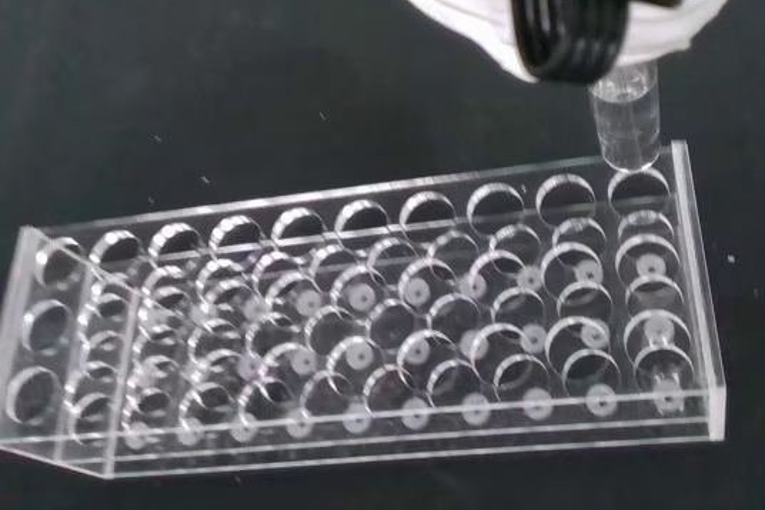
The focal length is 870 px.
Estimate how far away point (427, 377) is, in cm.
34.7
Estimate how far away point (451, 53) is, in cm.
41.9
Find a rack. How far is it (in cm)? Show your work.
Location: (370, 316)
Edges: (348, 188), (366, 461)
Size in the image = √((366 − 348)² + (461 − 188)²) = 274 px
Real size ≈ 11.9 cm
Distance from the camera = focal length × real size / size in the image = 870 × 11.9 / 274 = 37.8 cm
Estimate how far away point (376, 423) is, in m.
0.344
